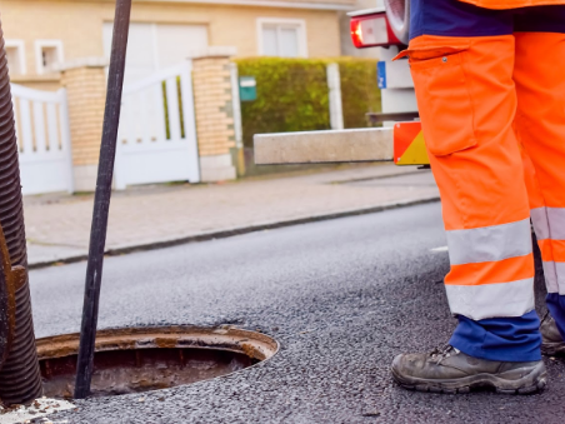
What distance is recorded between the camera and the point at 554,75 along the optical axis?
2523 mm

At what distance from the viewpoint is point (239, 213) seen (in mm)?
9173

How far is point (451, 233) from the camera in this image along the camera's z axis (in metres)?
2.39

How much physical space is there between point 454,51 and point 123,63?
960mm

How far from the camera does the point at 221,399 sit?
8.32ft

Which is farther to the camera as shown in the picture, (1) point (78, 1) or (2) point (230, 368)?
(1) point (78, 1)

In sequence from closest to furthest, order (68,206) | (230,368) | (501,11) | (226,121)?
(501,11) → (230,368) → (68,206) → (226,121)

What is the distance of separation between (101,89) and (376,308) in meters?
10.0

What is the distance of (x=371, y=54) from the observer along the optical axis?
22.8m

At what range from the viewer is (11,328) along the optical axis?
7.61 ft

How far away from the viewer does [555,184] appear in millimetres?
2575

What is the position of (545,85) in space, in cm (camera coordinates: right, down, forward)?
(72, -35, 252)

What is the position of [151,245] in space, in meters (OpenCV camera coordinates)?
(-1.06, 0.27, 7.42)

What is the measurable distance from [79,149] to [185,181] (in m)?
1.59

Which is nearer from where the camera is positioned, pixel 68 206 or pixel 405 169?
pixel 68 206

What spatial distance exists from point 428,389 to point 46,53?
1634 cm

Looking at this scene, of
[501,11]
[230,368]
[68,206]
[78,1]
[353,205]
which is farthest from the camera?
[78,1]

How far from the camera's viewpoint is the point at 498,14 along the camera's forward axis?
2.34 metres

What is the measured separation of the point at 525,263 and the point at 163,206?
820 cm

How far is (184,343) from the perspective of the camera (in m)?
3.57

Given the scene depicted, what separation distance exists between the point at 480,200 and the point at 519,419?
21.5 inches

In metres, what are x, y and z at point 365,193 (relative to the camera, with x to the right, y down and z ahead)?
(0.95, -0.21, 10.49)
